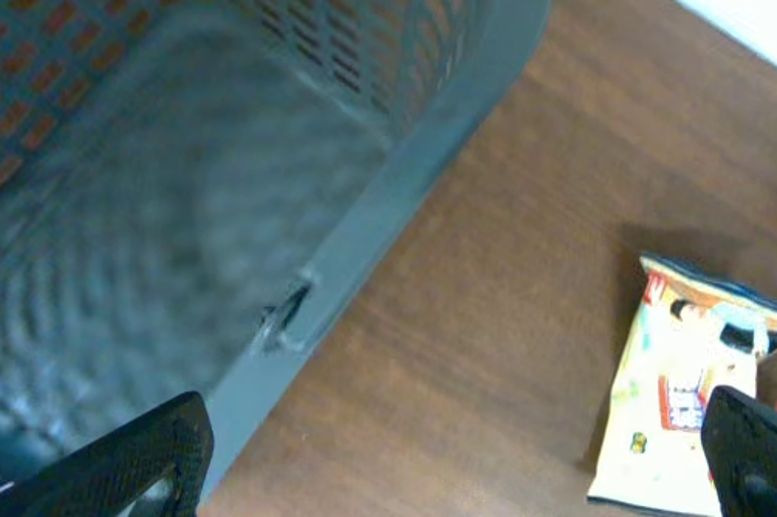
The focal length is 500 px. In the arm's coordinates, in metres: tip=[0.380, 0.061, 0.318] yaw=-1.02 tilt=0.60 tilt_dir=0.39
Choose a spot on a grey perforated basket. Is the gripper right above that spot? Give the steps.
Grey perforated basket: pixel (228, 107)
Where the gripper would land: (417, 332)
Offset right in the picture ≈ -0.154 m
Offset up in the picture ≈ 0.174 m
Picture right, in the arm's axes = (cos(yaw), sin(yaw)) = (cos(-1.02), sin(-1.02)) = (0.523, -0.852)
Picture up, in the arm's axes = (-sin(yaw), cos(yaw)) = (0.852, 0.523)
Move = offset right × picture right + offset up × picture up = -0.154 × (0.523, -0.852) + 0.174 × (0.852, 0.523) = (0.068, 0.222) m
New position = tip + move = (0.380, 0.061) + (0.068, 0.222) = (0.448, 0.283) m
Distance to move = √(0.068² + 0.222²) = 0.232 m
Lined up (within 0.02 m)? 0.232 ≥ 0.02, so no
